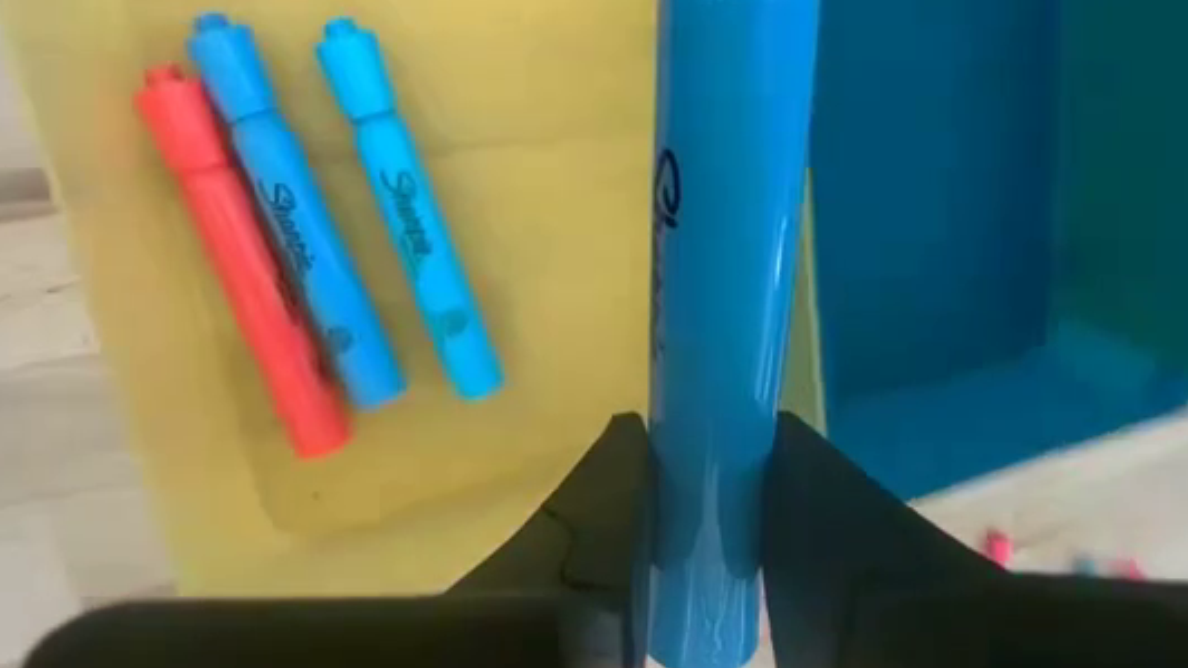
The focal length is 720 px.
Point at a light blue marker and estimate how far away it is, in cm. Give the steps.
Pixel: (349, 52)
Endpoints: (337, 21), (479, 397)
Span in pixels = sqrt((479 - 337)**2 + (397 - 21)**2) = 402 px
Actual span ~ 12.2 cm
Distance = focal length * actual span / span in pixels = 720 * 12.2 / 402 = 21.9 cm
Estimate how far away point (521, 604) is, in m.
0.035
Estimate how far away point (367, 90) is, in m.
0.211
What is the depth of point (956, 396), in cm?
31.7
